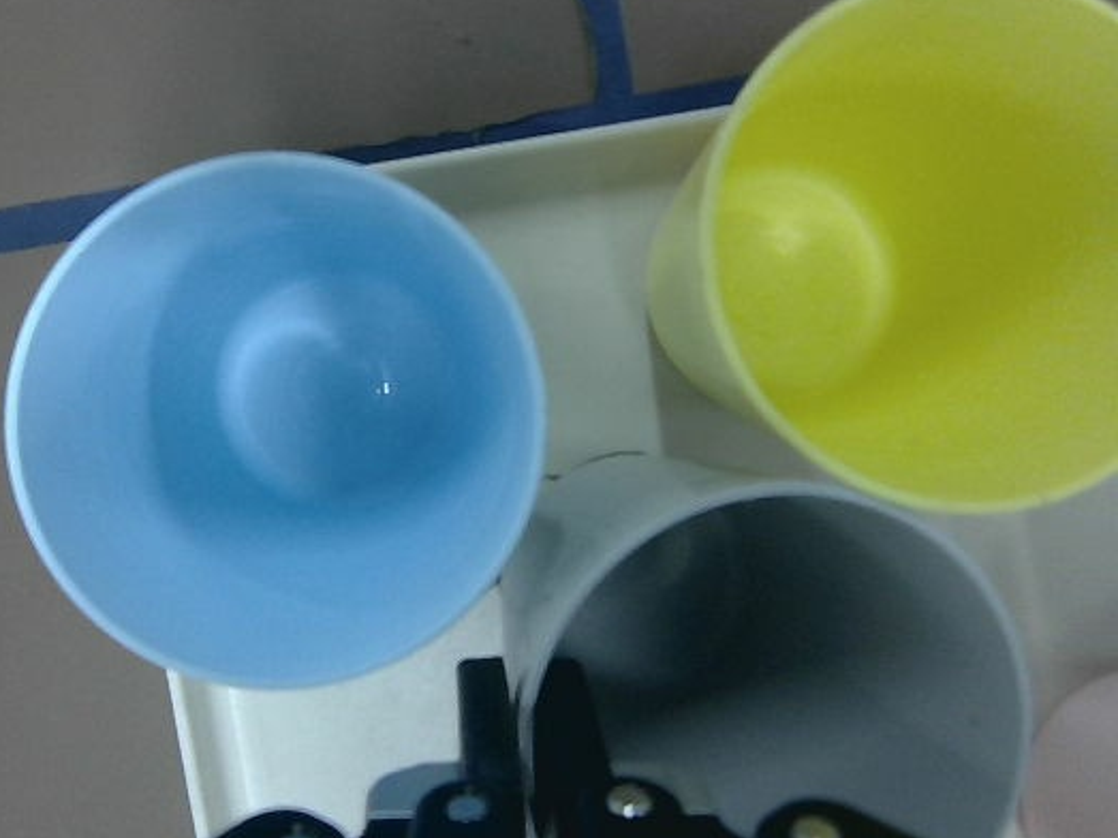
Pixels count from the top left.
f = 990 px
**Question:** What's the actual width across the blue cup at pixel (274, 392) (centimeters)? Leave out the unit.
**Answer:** 7.8

